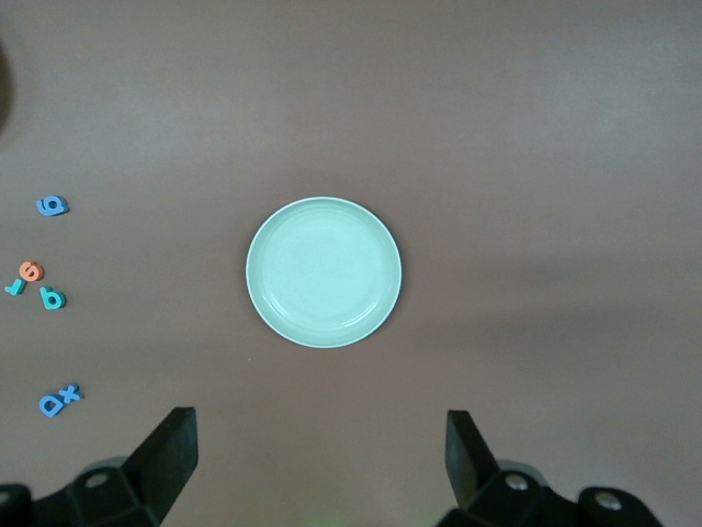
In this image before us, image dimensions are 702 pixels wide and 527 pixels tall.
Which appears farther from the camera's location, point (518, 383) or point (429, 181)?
point (518, 383)

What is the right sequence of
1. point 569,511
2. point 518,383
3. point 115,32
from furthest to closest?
1. point 518,383
2. point 115,32
3. point 569,511

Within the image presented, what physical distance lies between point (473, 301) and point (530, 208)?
0.142m

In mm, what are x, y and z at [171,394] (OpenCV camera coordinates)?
(-263, 187, 610)

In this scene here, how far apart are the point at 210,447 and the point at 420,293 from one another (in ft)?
1.266

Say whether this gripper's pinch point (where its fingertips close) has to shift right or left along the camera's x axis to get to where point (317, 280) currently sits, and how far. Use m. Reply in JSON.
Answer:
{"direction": "left", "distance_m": 0.037}

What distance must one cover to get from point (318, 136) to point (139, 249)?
282 mm

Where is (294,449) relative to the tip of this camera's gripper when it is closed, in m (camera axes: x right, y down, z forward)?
(-0.077, 0.213, 0.462)

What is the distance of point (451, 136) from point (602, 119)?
7.44 inches

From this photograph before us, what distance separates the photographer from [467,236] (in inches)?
21.91

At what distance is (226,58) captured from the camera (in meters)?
0.514

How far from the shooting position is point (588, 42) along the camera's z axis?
1.659ft

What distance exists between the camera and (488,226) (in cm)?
55.3

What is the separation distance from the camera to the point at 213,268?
57.0 cm

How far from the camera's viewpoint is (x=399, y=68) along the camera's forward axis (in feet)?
1.688

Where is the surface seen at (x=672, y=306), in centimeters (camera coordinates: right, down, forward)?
(43.5, 5.7, 57.2)

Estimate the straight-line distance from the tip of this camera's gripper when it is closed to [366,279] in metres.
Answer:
0.403

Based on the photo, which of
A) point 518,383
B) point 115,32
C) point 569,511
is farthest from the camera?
point 518,383

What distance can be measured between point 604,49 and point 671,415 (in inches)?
20.11

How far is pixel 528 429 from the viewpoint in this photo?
614 mm

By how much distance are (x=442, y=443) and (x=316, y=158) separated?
441 millimetres

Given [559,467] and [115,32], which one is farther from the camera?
[559,467]

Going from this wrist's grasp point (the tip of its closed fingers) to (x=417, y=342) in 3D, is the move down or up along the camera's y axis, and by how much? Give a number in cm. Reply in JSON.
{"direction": "down", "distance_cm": 4.6}

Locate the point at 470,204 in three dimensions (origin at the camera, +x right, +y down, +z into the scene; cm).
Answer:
(15.0, -7.8, 54.8)

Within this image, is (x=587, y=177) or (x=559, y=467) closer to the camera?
(x=587, y=177)

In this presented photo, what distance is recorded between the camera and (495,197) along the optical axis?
54.6cm

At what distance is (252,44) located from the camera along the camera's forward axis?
0.510 meters
